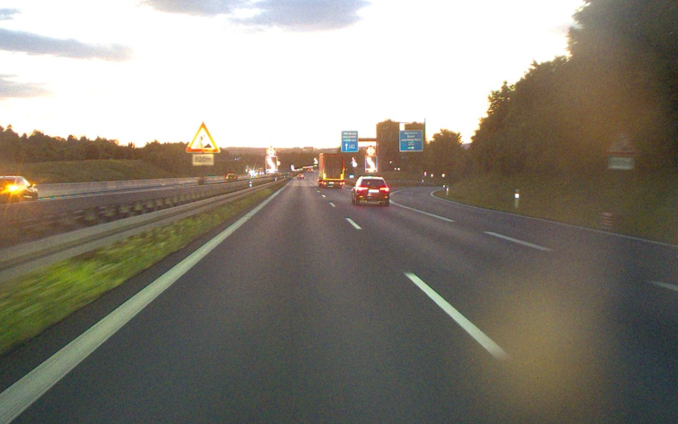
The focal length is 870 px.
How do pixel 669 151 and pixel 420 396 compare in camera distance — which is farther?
pixel 669 151

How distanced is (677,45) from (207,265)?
30060 mm

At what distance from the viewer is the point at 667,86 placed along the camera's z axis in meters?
35.8

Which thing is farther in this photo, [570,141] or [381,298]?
[570,141]

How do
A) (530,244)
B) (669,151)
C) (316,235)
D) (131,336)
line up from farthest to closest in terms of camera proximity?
(669,151)
(316,235)
(530,244)
(131,336)

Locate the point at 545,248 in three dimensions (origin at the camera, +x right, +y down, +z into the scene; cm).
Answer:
(453, 75, 1916)

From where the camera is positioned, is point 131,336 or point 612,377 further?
point 131,336

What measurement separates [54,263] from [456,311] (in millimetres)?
4779

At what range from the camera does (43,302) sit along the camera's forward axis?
9791 millimetres

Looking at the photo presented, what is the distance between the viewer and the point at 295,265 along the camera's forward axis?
47.5ft

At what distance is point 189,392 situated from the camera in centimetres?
610

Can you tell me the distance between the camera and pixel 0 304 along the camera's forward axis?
8.97 metres

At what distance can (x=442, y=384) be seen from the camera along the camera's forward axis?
251 inches

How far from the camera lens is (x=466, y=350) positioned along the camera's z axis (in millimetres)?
7770

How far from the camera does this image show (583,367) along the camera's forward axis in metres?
7.08

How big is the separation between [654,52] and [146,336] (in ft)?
109

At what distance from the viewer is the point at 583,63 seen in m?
45.5

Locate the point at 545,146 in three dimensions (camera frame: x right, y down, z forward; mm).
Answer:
(14018, -4264, 59036)

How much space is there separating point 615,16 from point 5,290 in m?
43.6

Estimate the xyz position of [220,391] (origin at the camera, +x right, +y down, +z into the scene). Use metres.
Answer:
(-0.84, 1.21, 6.15)

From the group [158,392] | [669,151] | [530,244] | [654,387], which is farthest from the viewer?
[669,151]

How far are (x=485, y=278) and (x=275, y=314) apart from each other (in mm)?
4709

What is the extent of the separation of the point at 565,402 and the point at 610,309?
4.60 metres
